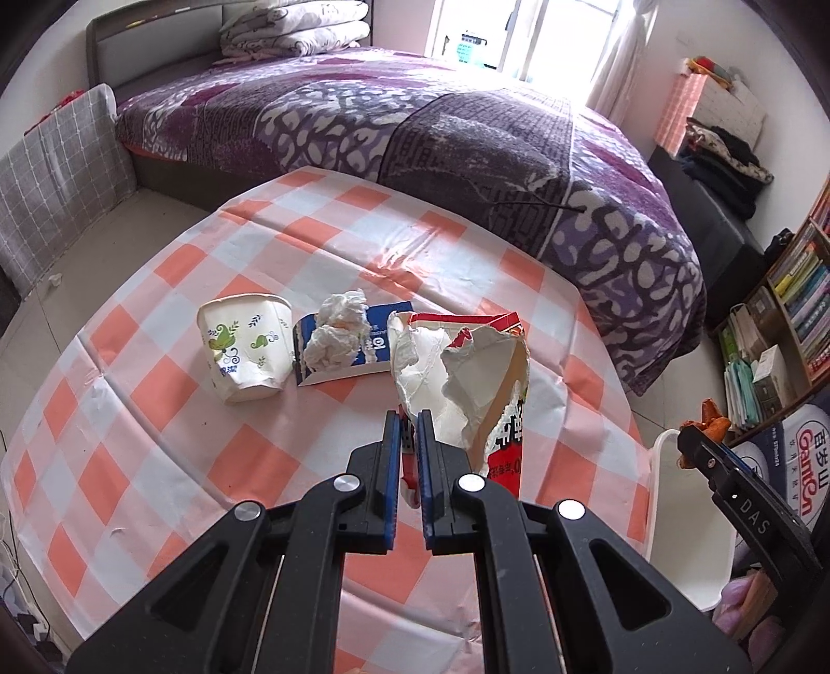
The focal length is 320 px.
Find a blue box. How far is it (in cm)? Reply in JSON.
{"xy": [379, 348], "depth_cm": 25.1}
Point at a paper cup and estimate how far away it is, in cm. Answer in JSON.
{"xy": [244, 348], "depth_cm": 21.6}
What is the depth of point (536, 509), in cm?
7.1
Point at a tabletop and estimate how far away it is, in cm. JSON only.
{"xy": [363, 244], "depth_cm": 33.0}
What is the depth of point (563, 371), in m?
0.291
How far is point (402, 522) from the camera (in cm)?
20.0
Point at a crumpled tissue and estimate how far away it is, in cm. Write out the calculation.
Position in the image: (337, 332)
Endpoints: (326, 370), (355, 290)
Size in pixels = √((355 − 326)² + (370 − 290)²) = 85 px
True size ≈ 6.2 cm
Distance from the camera = focal length × true size / size in pixels = 320 × 6.2 / 85 = 23.3 cm
